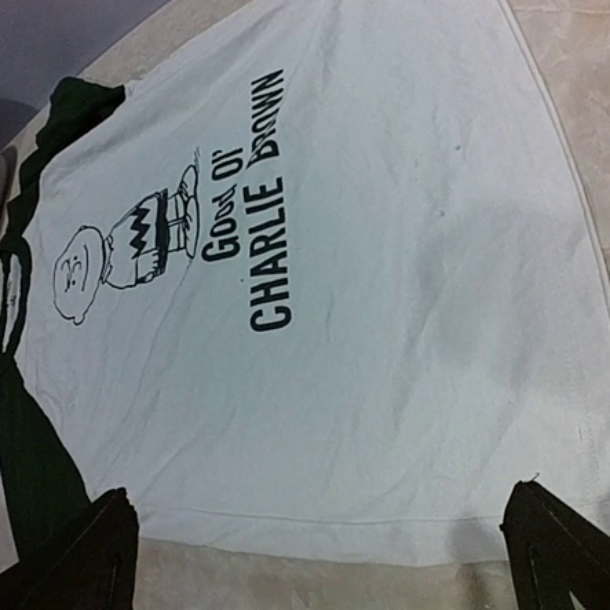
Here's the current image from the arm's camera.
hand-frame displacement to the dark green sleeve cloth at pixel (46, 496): 267 millimetres to the left, 266 millimetres down and 190 millimetres forward
